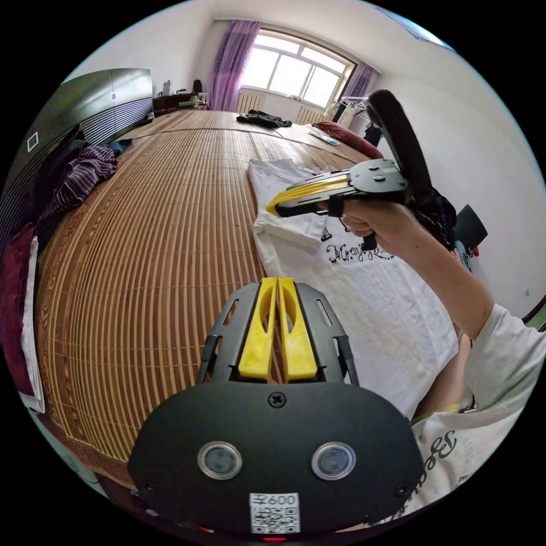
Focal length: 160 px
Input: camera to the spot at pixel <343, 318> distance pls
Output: 39.0 cm or so.
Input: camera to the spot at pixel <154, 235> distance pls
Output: 34.9 cm or so.
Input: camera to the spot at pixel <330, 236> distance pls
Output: 53.7 cm or so.
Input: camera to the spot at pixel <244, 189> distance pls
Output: 54.8 cm or so.
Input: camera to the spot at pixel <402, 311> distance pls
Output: 46.2 cm or so.
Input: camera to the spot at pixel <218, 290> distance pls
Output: 34.3 cm or so.
